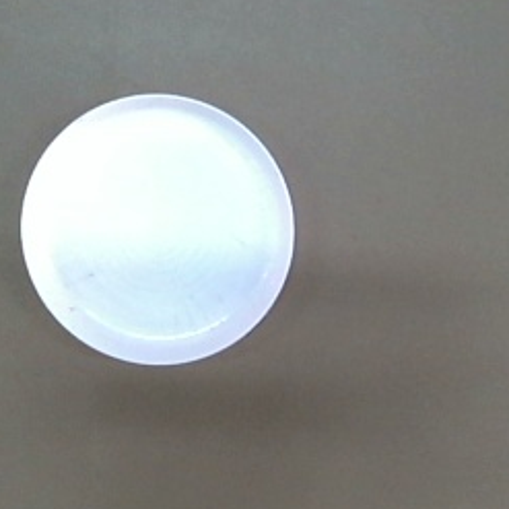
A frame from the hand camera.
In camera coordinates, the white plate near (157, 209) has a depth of 0.546 meters.
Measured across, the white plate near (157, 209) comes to 0.184 meters.
